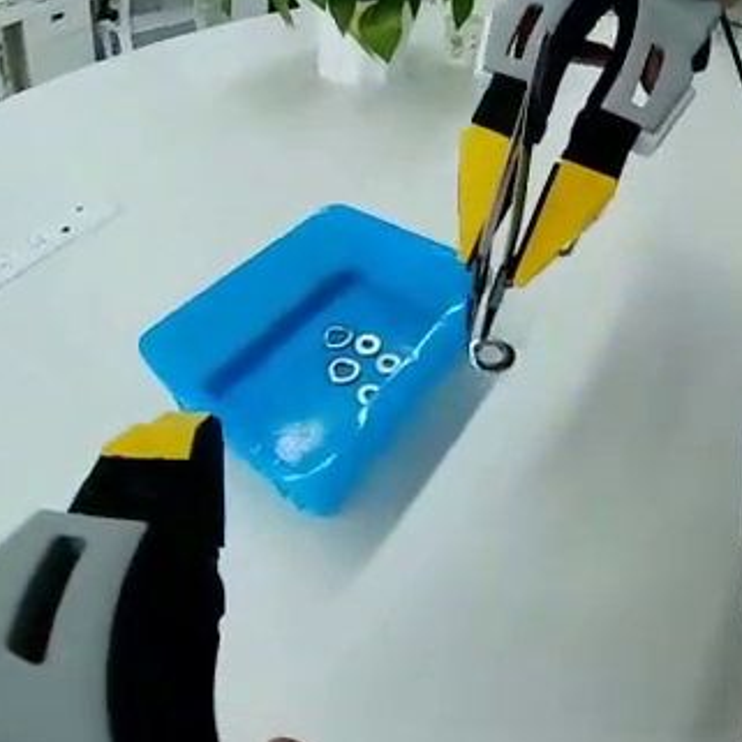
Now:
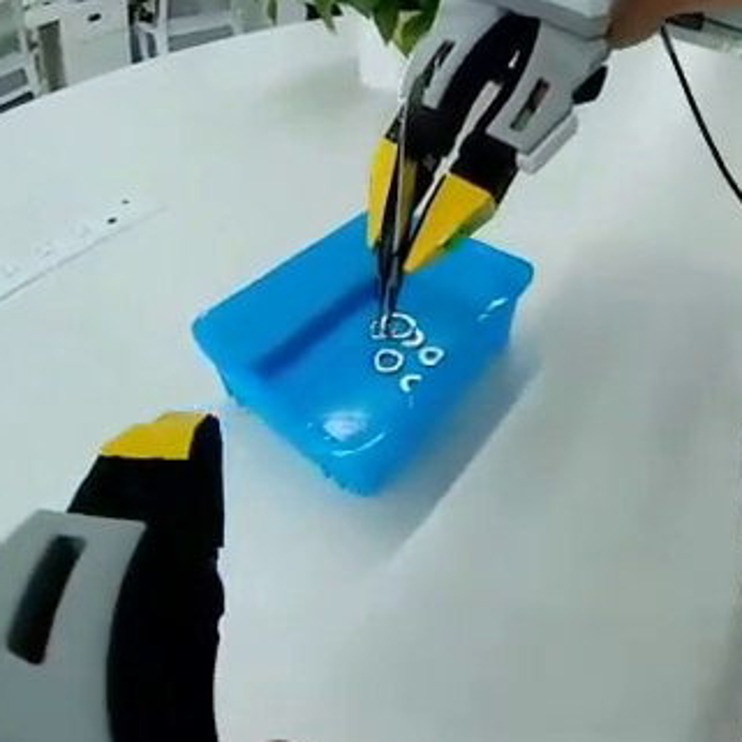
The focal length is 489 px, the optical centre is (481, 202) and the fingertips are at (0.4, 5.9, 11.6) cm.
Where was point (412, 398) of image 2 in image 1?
[368, 410]
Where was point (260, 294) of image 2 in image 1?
[209, 304]
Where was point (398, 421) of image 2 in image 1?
[356, 436]
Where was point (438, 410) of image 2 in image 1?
[398, 421]
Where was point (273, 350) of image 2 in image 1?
[225, 363]
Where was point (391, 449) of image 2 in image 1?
[349, 466]
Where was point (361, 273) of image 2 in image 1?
[318, 277]
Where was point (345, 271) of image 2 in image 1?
[300, 276]
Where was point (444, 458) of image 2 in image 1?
[407, 473]
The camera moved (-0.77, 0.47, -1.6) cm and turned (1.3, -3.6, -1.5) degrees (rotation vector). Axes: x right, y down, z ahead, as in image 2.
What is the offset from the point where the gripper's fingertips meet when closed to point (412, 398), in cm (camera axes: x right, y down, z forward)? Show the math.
Match in image 1: (368, 410)
Lens distortion: too large to triangulate
Estimated depth: about 20.0 cm
Right of the camera: about -3.0 cm
Down from the camera: about 8.6 cm
From the fingertips = (right, down, depth) - fingertips = (-3.0, 8.6, 20.0) - (0.4, 5.9, 11.6) = (-3.4, 2.7, 8.4) cm
Between the fingers? no
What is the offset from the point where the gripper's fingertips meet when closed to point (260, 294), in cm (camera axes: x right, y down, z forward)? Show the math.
Match in image 1: (209, 304)
Lens distortion: too large to triangulate
Estimated depth: about 25.2 cm
Right of the camera: about -12.5 cm
Down from the camera: about 5.2 cm
From the fingertips = (right, down, depth) - fingertips = (-12.5, 5.2, 25.2) - (0.4, 5.9, 11.6) = (-12.9, -0.7, 13.6) cm
Between the fingers? no
